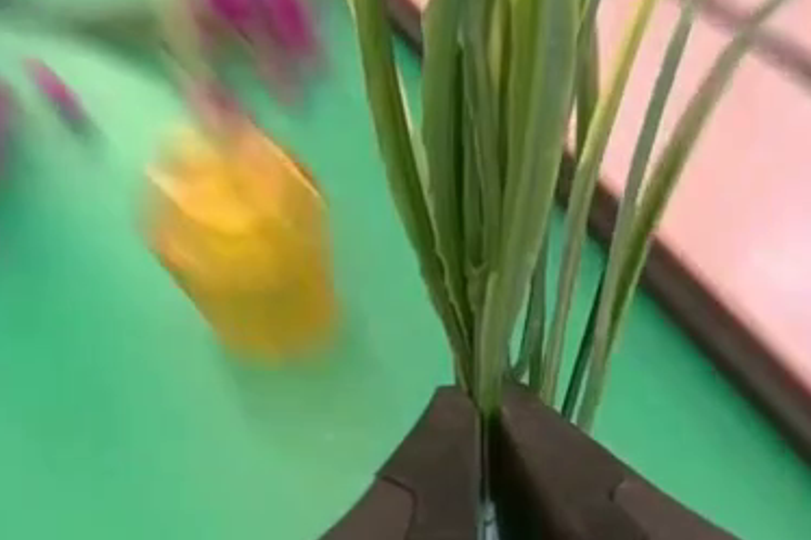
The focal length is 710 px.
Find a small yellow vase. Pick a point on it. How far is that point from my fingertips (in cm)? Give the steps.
Where the fingertips would meet: pixel (468, 425), depth ≈ 10.9 cm
Small yellow vase: pixel (241, 237), depth ≈ 26.7 cm
Forward = object depth - fingertip depth = 26.7 - 10.9 = 15.8 cm
Right of the fingertips ≈ -7.1 cm
Down from the fingertips ≈ -4.4 cm
Straight-line distance = √(forward² + right² + down²) = √(15.8² + (-7.1)² + (-4.4)²) = 17.9 cm
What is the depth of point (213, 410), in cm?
32.8
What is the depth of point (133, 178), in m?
0.42
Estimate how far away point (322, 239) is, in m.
0.29
